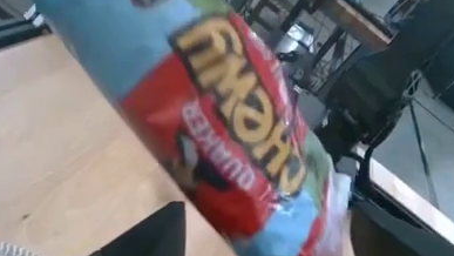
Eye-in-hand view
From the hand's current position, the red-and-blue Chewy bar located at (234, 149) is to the left.
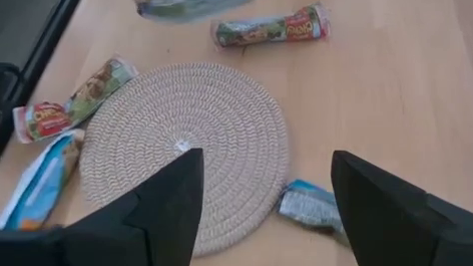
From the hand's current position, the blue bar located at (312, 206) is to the right.
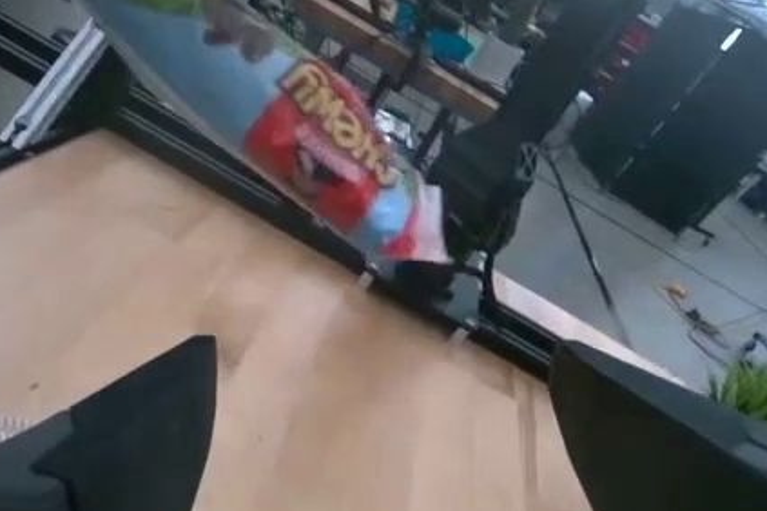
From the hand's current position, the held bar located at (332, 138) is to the left.
